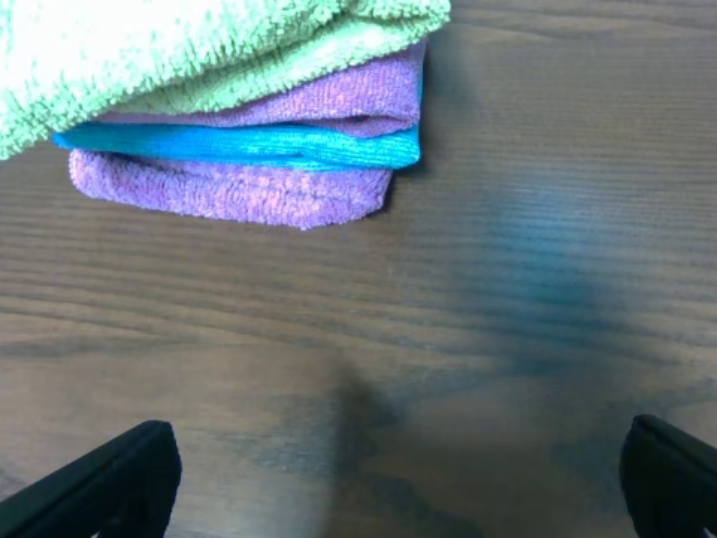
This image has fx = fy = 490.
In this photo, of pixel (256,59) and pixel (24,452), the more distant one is pixel (24,452).
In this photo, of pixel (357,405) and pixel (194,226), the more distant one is pixel (194,226).
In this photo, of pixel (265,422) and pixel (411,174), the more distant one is pixel (411,174).
